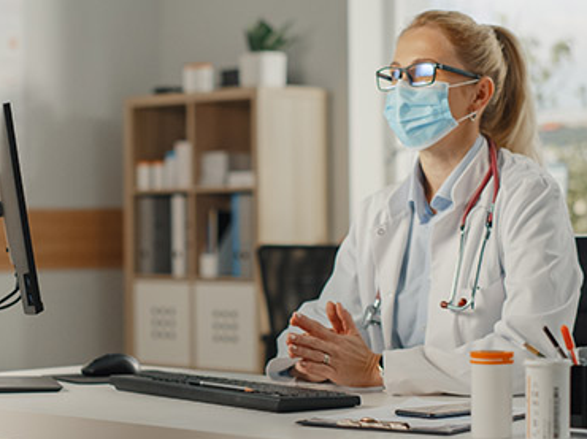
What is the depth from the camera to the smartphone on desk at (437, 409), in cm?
194.7
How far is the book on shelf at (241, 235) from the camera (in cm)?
541.8
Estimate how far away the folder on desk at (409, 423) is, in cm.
182.8
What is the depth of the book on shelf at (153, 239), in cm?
579.3
